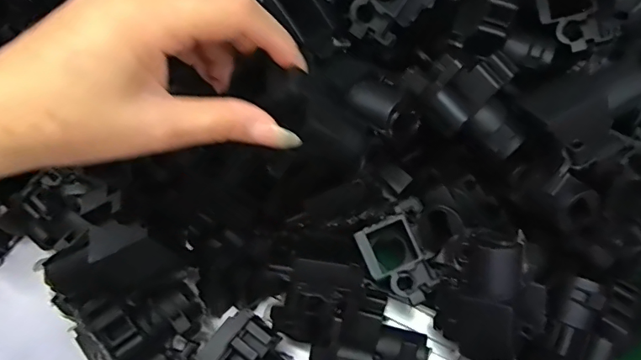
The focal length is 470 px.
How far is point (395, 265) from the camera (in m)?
0.292
